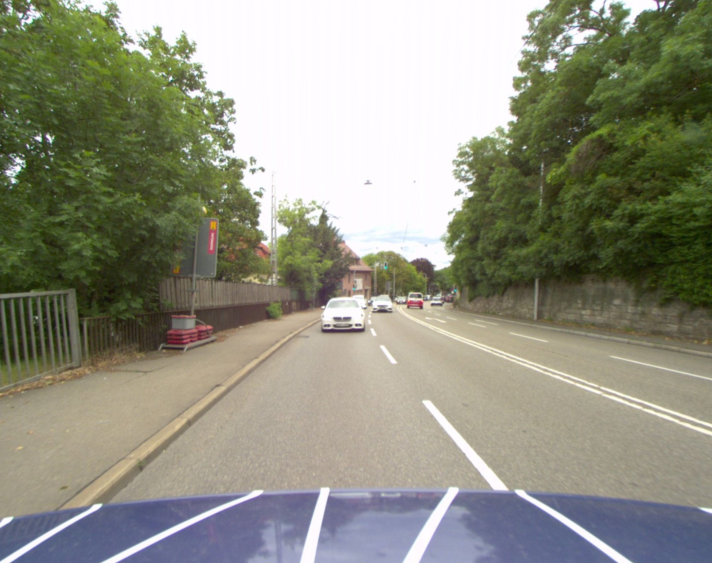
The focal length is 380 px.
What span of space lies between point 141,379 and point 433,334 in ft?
37.2

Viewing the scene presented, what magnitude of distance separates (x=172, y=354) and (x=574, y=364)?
980 cm

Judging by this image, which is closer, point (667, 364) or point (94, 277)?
point (94, 277)

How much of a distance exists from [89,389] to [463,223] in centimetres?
3993

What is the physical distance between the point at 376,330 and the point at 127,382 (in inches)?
475

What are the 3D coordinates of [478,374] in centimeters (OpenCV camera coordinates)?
(243, 191, 788)

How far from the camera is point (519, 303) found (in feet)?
89.3

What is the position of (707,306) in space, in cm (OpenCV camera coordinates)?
(1072, 81, 1262)

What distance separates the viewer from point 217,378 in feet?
22.8

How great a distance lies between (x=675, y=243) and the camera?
43.0 feet

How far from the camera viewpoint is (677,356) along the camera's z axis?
1181 cm

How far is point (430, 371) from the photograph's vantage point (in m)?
8.29

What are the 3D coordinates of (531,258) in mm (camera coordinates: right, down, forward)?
(10277, -1285, 23666)

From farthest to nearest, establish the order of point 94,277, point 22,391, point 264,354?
point 264,354
point 94,277
point 22,391

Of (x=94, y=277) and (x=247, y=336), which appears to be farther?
(x=247, y=336)

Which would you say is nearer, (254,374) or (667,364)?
(254,374)

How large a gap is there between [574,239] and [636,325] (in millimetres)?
4509

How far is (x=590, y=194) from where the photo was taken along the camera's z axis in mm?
16659

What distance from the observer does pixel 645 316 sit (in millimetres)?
15233

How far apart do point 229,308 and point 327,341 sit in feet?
14.2

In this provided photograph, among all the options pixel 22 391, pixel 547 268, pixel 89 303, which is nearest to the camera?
pixel 22 391

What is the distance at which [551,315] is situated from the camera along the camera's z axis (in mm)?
22343

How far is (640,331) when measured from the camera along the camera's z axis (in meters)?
15.5
